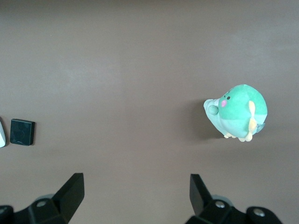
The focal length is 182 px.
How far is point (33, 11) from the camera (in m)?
0.580
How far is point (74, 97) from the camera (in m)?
0.599
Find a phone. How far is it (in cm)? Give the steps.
Position in the image: (22, 132)
Edges: (10, 131), (33, 133)
Size in pixels = √((33 - 10)² + (133 - 131)²) = 23 px
Real size ≈ 7.8 cm
Depth = focal length · real size / size in pixels = 182 · 7.8 / 23 = 61.7 cm
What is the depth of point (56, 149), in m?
0.621
